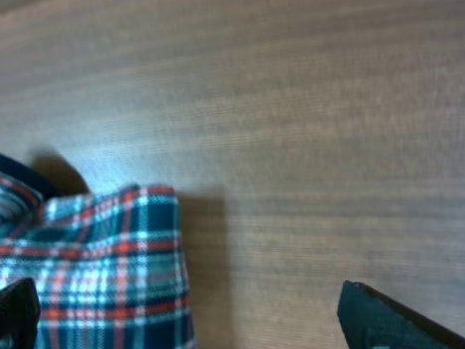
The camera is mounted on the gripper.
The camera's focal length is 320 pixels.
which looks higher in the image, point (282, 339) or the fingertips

the fingertips

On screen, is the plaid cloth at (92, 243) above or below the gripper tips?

above

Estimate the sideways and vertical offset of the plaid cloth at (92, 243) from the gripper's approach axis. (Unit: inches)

left: 2.7 / down: 2.3

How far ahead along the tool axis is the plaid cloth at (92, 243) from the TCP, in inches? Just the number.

4.1

